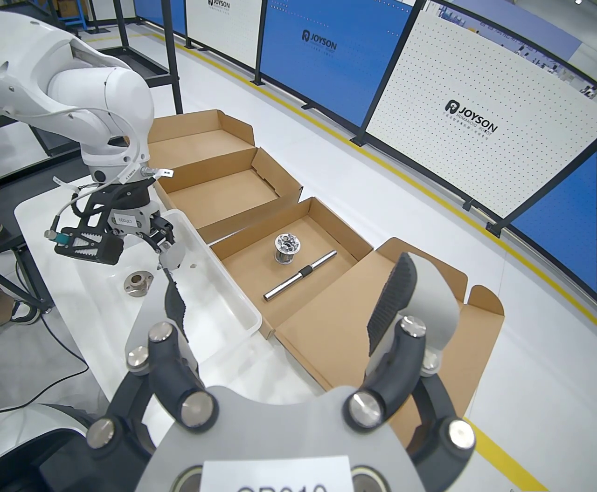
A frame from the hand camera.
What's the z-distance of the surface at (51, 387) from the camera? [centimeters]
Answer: 67.8 cm.
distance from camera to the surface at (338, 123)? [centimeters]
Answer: 205.1 cm.
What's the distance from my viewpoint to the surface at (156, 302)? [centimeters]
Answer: 9.1 cm.
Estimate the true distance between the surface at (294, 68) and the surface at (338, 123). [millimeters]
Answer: 651 mm.
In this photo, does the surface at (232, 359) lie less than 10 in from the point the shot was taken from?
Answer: No.
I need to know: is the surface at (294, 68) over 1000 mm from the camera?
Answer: Yes.
